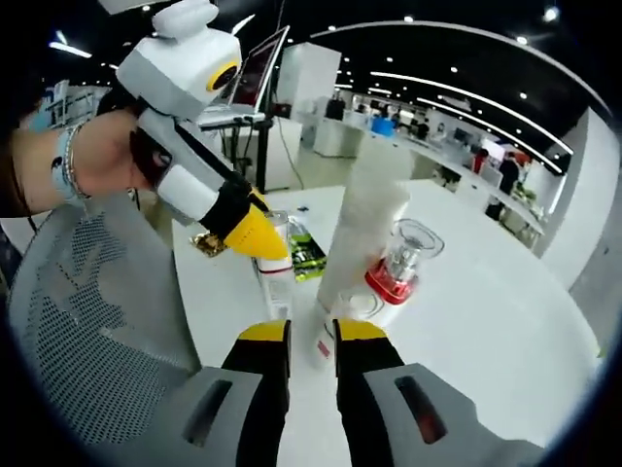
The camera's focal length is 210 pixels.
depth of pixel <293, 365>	0.6 feet
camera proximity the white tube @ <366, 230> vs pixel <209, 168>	Pixel <209, 168>
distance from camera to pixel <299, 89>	11.4 feet
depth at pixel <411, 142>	9.5 feet
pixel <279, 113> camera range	12.6 feet
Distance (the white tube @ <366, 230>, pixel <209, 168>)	0.4 feet
